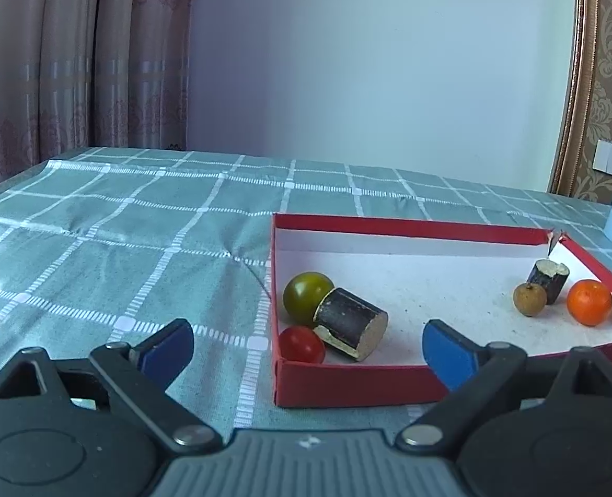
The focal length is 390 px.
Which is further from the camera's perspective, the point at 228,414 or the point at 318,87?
the point at 318,87

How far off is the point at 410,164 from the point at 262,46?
59.9 centimetres

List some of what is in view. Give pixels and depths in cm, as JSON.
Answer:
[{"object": "green checked tablecloth", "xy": [85, 253], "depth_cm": 29.7}, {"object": "red cherry tomato", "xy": [302, 345], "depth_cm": 20.4}, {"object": "green tomato", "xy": [307, 298], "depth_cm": 23.9}, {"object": "dark cut cylinder", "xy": [351, 324], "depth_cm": 21.3}, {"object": "red tray", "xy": [357, 387], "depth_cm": 18.2}]

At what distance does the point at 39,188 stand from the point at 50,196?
4.4 centimetres

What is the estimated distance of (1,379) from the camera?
69 mm

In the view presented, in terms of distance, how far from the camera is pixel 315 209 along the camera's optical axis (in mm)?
446

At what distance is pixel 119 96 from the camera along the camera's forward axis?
89.2 centimetres

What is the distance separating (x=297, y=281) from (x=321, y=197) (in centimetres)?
26.1

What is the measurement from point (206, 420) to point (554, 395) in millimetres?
157

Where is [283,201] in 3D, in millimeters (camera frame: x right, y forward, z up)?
(-27, 459, 55)

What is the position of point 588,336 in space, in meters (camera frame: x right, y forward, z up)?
(0.232, 0.254, -0.076)

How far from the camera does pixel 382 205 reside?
48.8 cm

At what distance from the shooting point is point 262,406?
188mm

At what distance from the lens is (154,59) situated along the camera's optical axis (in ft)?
3.458

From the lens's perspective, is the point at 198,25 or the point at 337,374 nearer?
the point at 337,374

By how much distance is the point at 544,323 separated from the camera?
0.890ft

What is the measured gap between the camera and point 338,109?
1142 mm

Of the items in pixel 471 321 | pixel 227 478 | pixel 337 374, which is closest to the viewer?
pixel 227 478
